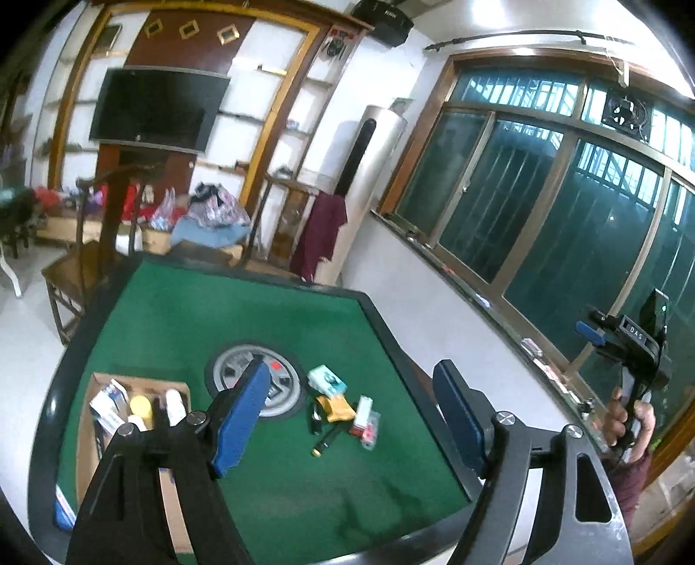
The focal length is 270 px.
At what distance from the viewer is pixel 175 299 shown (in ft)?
1.960

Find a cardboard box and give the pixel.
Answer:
(87,435)

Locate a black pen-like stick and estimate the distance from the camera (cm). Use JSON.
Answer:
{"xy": [326, 441], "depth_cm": 46.2}

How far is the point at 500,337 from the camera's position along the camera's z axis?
3.679 ft

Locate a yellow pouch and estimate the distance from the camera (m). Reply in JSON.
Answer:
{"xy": [335, 407], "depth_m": 0.505}

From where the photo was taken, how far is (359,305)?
0.973m

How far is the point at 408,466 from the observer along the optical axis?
0.467m

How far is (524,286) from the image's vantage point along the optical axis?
3.675 ft

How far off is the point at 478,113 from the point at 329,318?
5.742 feet

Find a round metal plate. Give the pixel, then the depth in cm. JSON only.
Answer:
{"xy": [289, 393], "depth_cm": 53.0}

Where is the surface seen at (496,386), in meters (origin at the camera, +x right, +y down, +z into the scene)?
(0.708, 0.432, 1.085)

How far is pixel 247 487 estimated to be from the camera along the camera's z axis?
1.062 feet

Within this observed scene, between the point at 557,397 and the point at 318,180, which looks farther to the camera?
the point at 318,180

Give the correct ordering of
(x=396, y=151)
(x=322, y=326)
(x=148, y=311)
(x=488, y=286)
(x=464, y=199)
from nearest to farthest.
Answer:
1. (x=148, y=311)
2. (x=322, y=326)
3. (x=488, y=286)
4. (x=464, y=199)
5. (x=396, y=151)

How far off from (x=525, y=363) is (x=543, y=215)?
0.725m

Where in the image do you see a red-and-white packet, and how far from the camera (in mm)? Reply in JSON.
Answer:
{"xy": [370, 432], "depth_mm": 501}

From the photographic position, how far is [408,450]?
1.665ft

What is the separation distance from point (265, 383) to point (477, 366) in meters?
1.338

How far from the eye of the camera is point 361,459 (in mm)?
452

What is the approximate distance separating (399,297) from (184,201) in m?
1.787

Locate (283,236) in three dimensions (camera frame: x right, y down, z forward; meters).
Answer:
(-0.352, -0.321, 1.409)

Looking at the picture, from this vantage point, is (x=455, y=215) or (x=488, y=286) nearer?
(x=488, y=286)

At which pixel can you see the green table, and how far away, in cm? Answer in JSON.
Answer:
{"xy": [183, 313], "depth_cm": 57.4}
